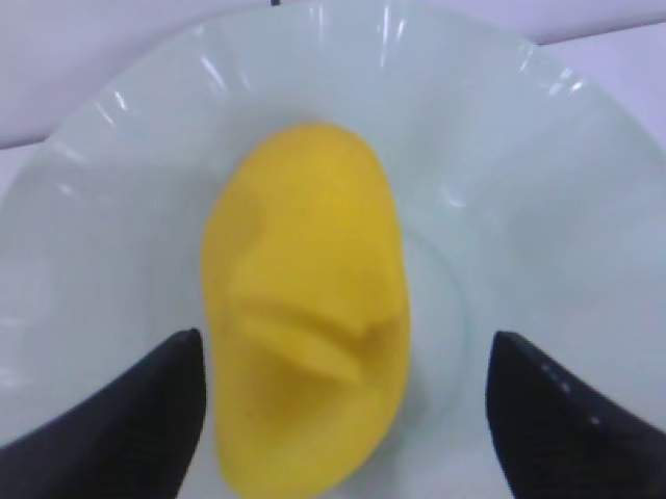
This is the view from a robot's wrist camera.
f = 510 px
In this image, is the mango less than 10 mm from the tips of the fingers? Answer in JSON. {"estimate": false}
